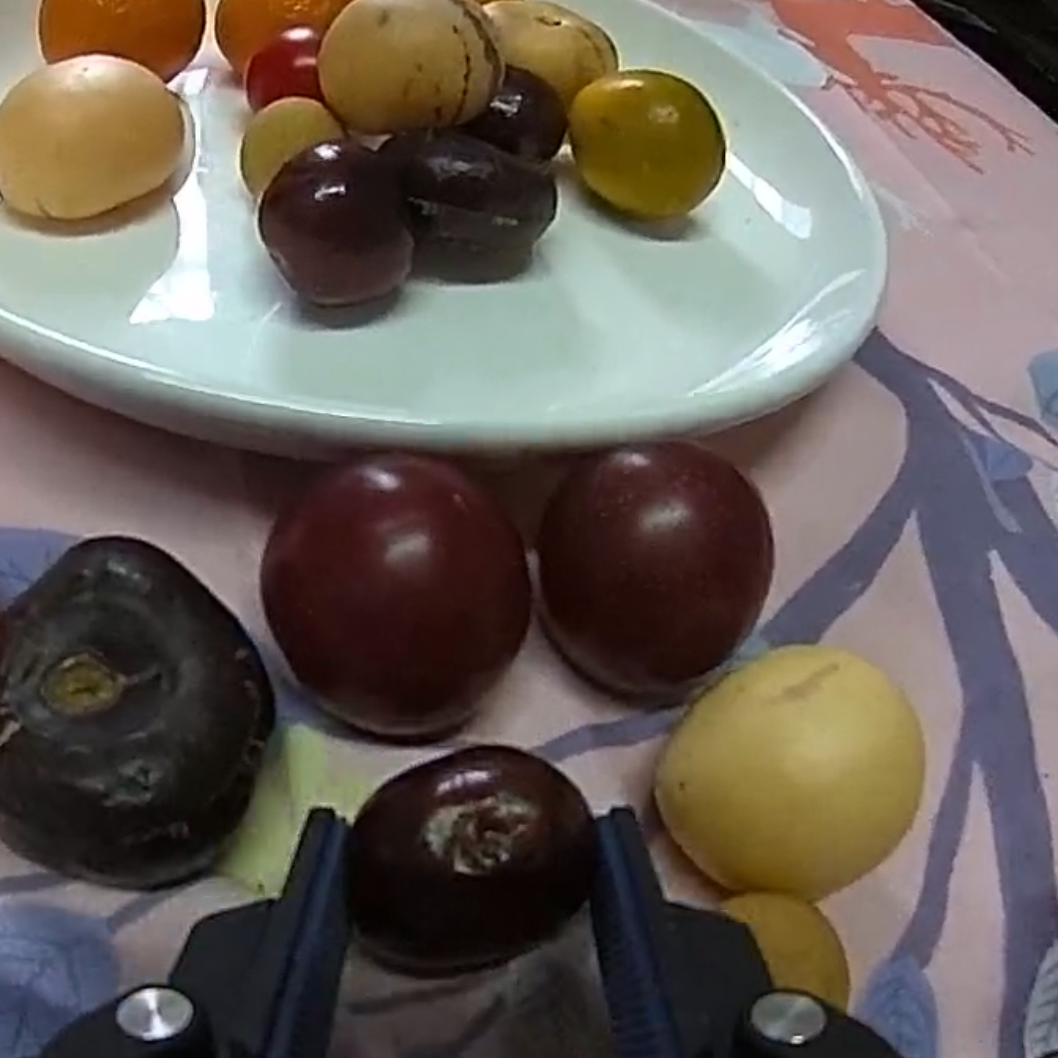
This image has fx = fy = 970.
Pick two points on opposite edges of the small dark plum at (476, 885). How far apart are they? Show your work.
Physical size ≈ 2.6 cm
Opposite edges: (441, 757), (499, 966)
Size in pixels = √((499 - 441)² + (966 - 757)²) = 217 px
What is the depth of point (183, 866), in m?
0.119
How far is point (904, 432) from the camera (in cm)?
21.6
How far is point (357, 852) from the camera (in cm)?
11.1
